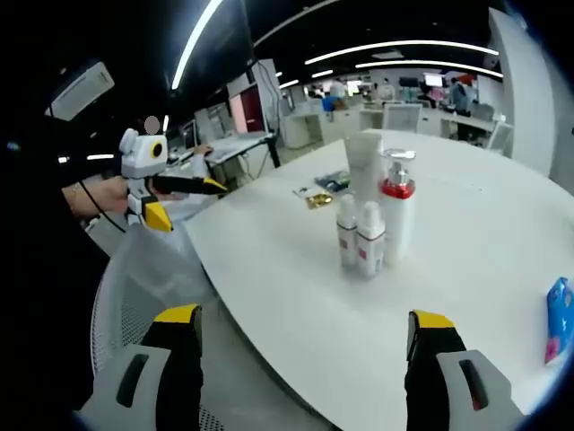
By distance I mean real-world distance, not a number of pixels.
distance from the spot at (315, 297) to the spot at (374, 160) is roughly 20 centimetres
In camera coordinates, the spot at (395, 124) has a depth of 148 centimetres.
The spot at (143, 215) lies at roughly 18 centimetres from the camera.
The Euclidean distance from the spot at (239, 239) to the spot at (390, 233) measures 31 centimetres.
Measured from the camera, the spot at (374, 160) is 20 centimetres away.
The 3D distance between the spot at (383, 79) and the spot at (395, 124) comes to 382 centimetres.
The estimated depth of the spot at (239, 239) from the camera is 41 centimetres.
